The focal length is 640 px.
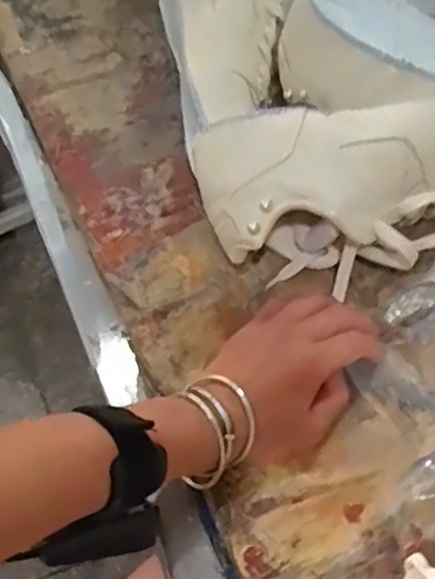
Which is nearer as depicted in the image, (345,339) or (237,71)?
(345,339)

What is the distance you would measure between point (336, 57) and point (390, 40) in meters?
0.040

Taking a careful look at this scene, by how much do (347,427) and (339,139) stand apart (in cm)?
18.5

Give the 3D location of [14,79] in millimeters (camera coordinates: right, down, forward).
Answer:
(-189, -191, 662)

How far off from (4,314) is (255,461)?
3.982 ft

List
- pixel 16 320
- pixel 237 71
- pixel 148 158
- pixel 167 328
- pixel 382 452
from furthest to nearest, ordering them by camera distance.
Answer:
pixel 16 320
pixel 148 158
pixel 237 71
pixel 167 328
pixel 382 452

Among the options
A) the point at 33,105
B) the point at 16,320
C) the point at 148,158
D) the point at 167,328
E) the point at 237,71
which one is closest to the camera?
the point at 167,328

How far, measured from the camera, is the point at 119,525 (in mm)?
362

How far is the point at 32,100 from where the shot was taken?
0.646 meters

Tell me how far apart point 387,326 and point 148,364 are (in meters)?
0.176

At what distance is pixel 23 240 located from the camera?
1.559 metres

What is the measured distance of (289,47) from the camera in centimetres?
51.8

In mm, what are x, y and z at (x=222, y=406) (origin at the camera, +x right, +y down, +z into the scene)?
(3, 72, 390)

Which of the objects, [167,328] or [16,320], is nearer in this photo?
[167,328]

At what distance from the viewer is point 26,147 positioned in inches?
24.94

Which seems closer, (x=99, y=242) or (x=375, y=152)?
(x=375, y=152)

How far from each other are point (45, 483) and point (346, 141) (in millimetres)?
272

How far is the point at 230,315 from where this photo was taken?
48.8cm

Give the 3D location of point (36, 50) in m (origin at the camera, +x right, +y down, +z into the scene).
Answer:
(-0.176, -0.229, 0.698)

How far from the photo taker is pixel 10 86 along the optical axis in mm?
673

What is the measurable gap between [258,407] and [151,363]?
109mm

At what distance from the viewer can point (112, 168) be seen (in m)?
0.585

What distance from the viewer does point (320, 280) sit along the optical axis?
0.485 m
